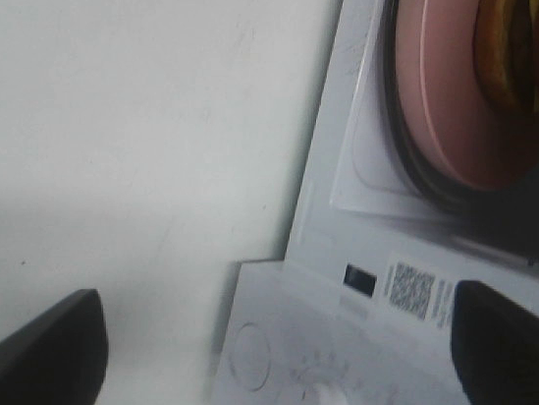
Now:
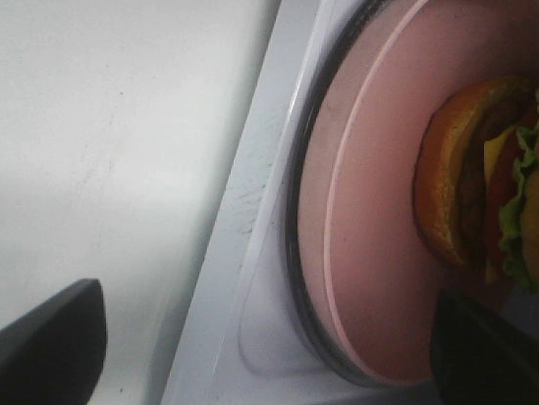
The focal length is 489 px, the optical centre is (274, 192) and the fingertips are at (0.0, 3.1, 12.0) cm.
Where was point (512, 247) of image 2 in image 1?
out of view
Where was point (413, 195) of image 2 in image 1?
[473, 49]
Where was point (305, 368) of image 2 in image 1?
[395, 190]
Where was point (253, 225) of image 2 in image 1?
[360, 65]
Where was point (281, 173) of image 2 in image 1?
[377, 25]
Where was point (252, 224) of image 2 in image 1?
[359, 64]
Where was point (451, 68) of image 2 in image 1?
out of view
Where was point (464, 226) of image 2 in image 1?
[516, 64]
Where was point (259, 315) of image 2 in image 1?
[365, 139]
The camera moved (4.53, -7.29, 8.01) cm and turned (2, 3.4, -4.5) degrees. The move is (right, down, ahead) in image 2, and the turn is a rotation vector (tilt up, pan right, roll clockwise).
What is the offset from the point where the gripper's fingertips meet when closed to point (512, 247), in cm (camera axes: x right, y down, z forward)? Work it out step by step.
In image 1: out of view, so can't triangulate
Depth by eye ≈ 21.7 cm
Right of the camera ≈ 10.4 cm
Down from the camera ≈ 2.4 cm
From the fingertips = (right, down, depth) - fingertips = (10.4, 2.4, 21.7) - (0.0, 3.1, 12.0) = (10.4, -0.7, 9.7) cm
Is that point where the fingertips would close? no
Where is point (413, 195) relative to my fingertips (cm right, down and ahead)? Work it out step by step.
In image 1: (473, 49)
Lens distortion: small
Corrected for the turn = (473, 49) rotated by (-2, -3.4, 4.5) degrees = (448, 85)
Disparity in y = 85 - 195 = -110 px
Pixels from centre = 85 - 192 = -107 px
Depth = (focal length × move down - pixels from centre × move ahead) / disparity = (489 × (-7.29) - (-107) × 8.01) / (-110) = (-3564.81 - (-857.07)) / (-110) = -2707.74 / (-110) = 24.6 cm
Right of the camera = (x - centre x) × depth / focal length = (413 - 274) × 24.6 / 489 = 7.0 cm
Down from the camera = (y - centre y) × depth / focal length = (195 - 192) × 24.6 / 489 = 0.2 cm
From the fingertips = (right, down, depth) - fingertips = (7.0, 0.2, 24.6) - (0.0, 3.1, 12.0) = (7.0, -2.9, 12.6) cm
Is that point where the fingertips would close? no
